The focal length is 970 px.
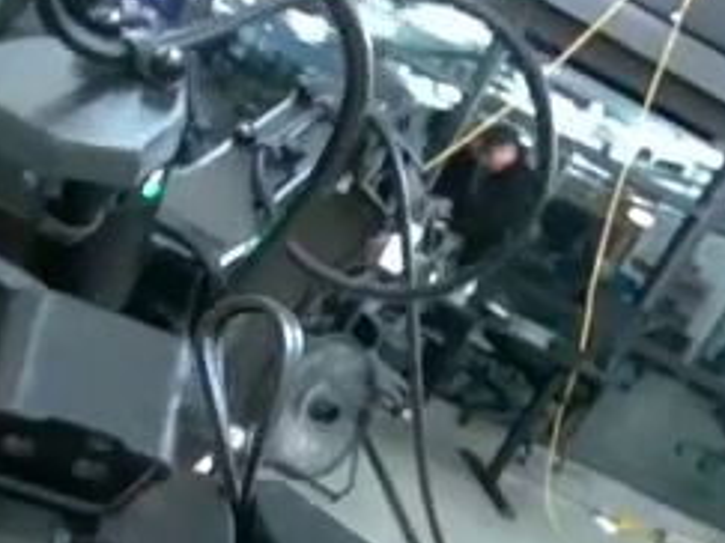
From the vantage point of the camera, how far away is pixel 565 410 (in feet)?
16.849

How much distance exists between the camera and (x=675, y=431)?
17.700ft

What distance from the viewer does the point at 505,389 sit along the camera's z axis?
503.3cm

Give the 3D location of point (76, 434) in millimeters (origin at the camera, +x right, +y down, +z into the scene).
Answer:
(-64, 36, 207)

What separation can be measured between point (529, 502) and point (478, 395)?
1.885 feet

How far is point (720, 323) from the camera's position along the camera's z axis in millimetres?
5316

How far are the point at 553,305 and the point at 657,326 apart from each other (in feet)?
1.953

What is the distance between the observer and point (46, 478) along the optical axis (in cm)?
22.0

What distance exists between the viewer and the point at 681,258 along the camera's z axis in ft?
17.117

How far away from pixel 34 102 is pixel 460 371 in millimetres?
4814

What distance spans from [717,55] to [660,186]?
0.627 meters

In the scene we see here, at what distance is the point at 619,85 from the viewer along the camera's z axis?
4.971 metres

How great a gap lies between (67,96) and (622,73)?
4.947 meters

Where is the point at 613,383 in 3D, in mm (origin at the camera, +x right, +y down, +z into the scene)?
(1253, 591, 5313)

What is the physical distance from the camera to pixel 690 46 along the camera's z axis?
4.972 m

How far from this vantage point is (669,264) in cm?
521.4

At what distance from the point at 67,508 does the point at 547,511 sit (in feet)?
15.914

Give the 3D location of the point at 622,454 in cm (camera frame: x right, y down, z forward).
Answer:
(132.7, 97.7, 538.6)
